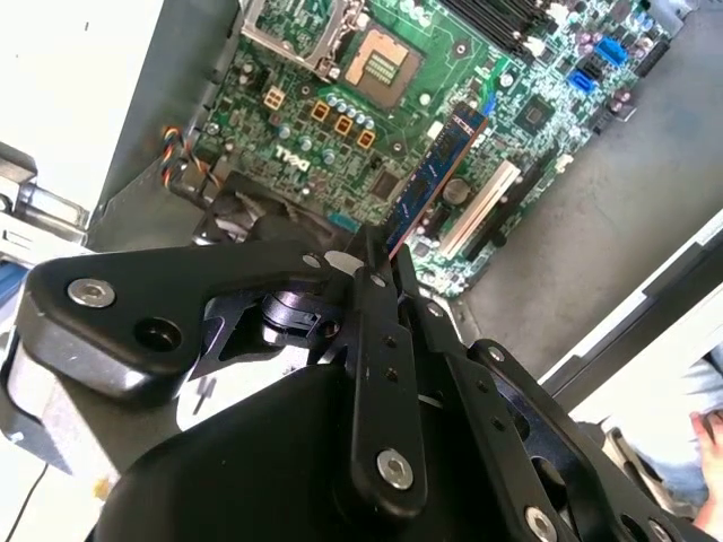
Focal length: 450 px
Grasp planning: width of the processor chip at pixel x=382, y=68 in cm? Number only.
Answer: 3.9
